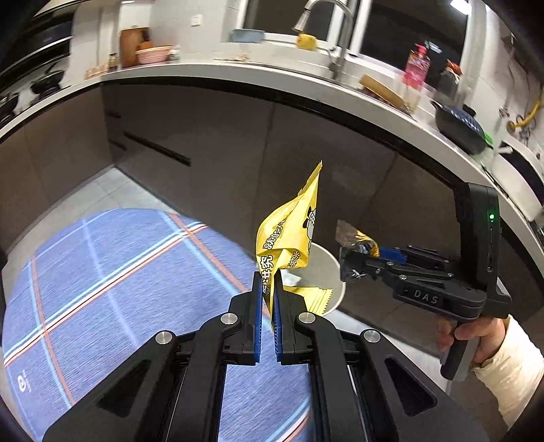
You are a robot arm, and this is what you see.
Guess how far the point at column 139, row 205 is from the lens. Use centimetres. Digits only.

112.4

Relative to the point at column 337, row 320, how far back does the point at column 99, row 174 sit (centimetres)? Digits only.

38.3

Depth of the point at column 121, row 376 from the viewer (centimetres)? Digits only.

4.0

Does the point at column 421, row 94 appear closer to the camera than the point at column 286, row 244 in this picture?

nope

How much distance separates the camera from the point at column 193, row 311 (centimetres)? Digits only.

24.7

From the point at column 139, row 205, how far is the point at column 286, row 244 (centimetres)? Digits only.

130.2

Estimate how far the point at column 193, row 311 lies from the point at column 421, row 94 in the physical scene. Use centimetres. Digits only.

109.5

